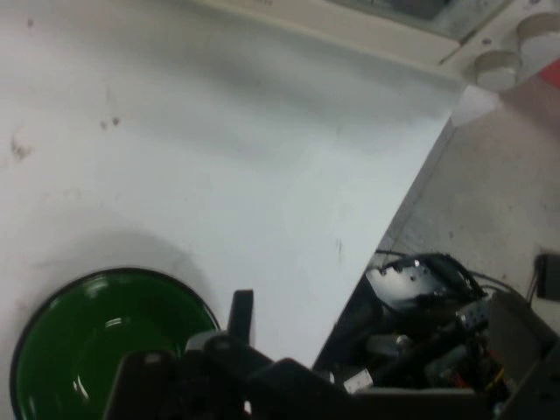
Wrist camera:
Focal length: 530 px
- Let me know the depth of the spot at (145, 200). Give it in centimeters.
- It's about 47.8 cm away.
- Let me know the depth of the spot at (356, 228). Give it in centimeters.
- It's about 51.9 cm away.
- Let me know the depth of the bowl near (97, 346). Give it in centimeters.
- It's about 43.4 cm away.
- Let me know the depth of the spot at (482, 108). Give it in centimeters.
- It's about 129.2 cm away.
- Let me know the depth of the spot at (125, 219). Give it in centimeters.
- It's about 47.1 cm away.
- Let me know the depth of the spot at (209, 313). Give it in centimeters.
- It's about 42.7 cm away.
